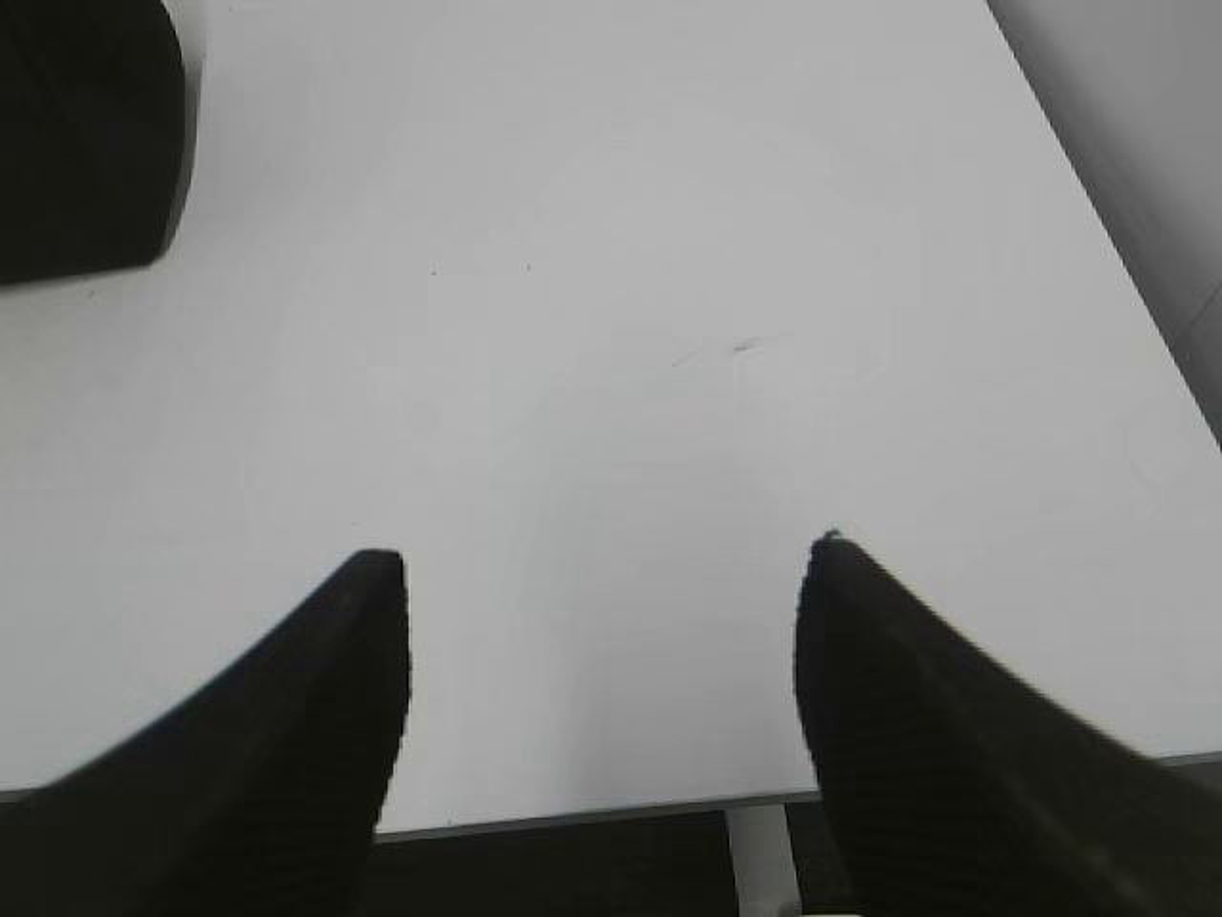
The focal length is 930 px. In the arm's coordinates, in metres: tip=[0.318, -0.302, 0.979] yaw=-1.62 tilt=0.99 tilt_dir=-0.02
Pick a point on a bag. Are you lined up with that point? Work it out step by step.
Bag: pixel (88, 134)
Where the gripper would land, going straight down: (622, 821)
Offset right in the image ≈ -0.176 m
Offset up in the image ≈ 0.215 m
Image right, in the arm's axes = (cos(yaw), sin(yaw)) = (cos(-1.62), sin(-1.62)) = (-0.049, -0.999)
Image up, in the arm's axes = (-sin(yaw), cos(yaw)) = (0.999, -0.049)
Move = offset right * image right + offset up * image up = -0.176 * (-0.049, -0.999) + 0.215 * (0.999, -0.049) = (0.223, 0.165) m
Target = tip + move = (0.318, -0.302) + (0.223, 0.165) = (0.541, -0.137) m
Length of the move = sqrt(0.223^2 + 0.165^2) = 0.277 m
Lined up (within 0.02 m)? 0.277 >= 0.02, so no
